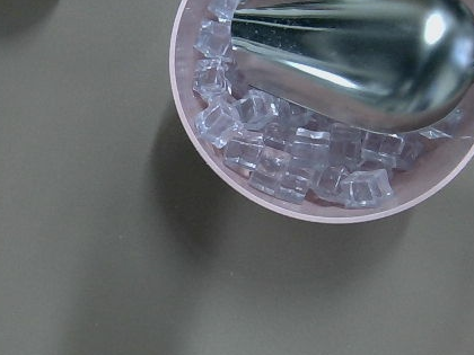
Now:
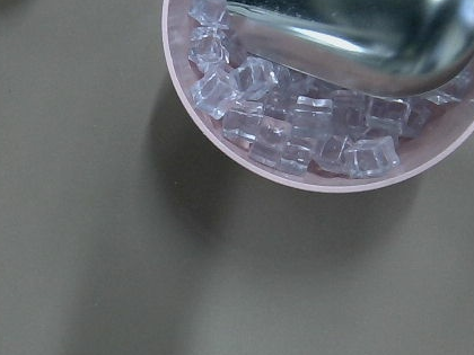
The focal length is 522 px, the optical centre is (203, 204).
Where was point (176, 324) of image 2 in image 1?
[173, 344]
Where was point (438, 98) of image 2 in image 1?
[430, 133]
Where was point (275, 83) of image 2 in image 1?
[276, 115]
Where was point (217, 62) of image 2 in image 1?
[220, 93]
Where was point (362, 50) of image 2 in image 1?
[359, 87]
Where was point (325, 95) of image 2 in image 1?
[323, 127]
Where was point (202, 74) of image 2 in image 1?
[206, 105]
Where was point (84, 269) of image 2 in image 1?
[84, 289]
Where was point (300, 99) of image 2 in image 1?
[299, 131]
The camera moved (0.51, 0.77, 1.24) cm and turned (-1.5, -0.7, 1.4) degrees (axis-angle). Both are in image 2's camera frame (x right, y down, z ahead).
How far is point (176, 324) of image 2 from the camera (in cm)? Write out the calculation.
In image 1: (173, 344)
Lens distortion: small
With the camera's turn undone = (173, 344) rotated by (1.5, 0.7, -1.4) degrees = (183, 330)
Disparity in x = 183 - 176 = 7 px, too small to triangulate
Estimated depth ≈ 39.2 cm
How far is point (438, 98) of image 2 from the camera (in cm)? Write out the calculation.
In image 1: (430, 133)
Lens distortion: small
With the camera's turn undone = (430, 133) rotated by (1.5, 0.7, -1.4) degrees = (437, 113)
Disparity in y = 113 - 98 = 15 px
Pixels from centre = 113 - 204 = -91 px
Depth = (focal length · move down - pixels from centre · move ahead) / disparity = (522 · 0.77 - (-91) · 1.24) / 15 = (401.94 - (-112.84)) / 15 = 514.78 / 15 = 34.3 cm
